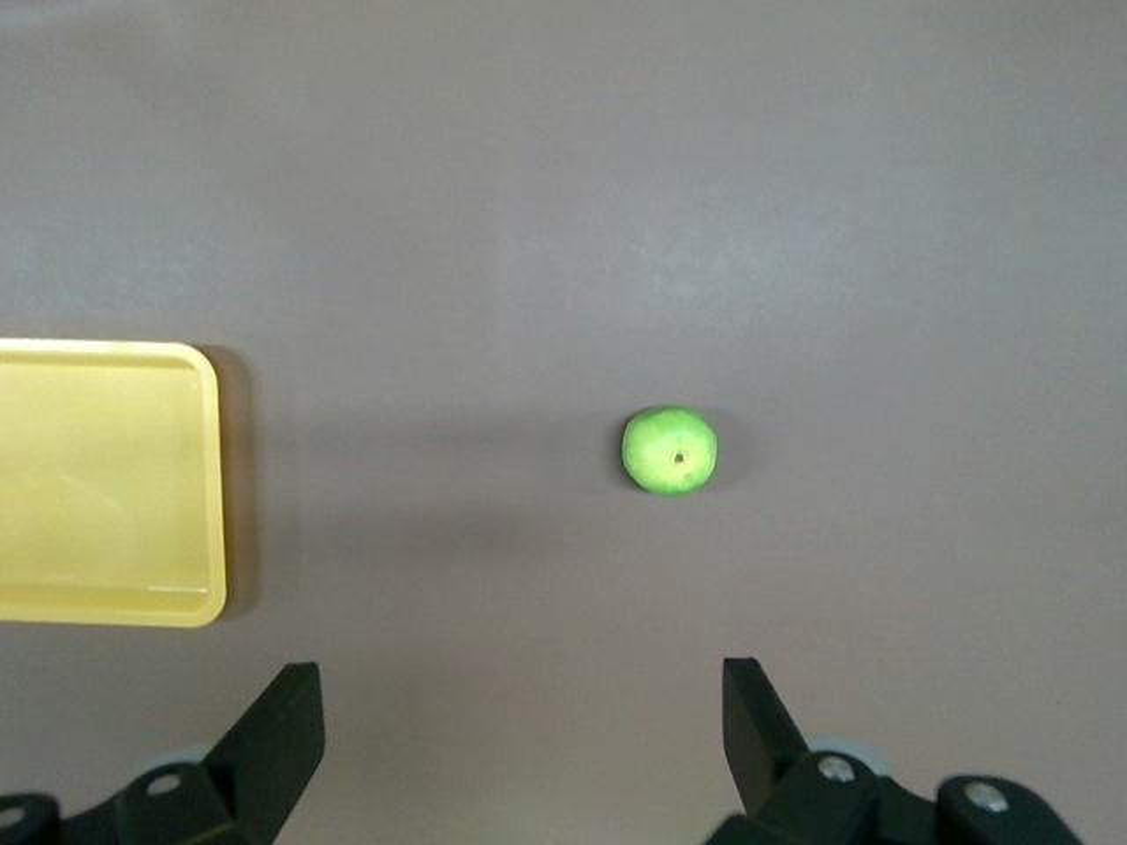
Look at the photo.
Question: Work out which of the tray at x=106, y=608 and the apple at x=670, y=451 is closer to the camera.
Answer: The apple.

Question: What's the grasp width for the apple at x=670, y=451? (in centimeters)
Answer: Around 7.9 centimeters.

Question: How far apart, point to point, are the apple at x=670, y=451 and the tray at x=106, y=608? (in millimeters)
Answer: Around 547 millimeters.

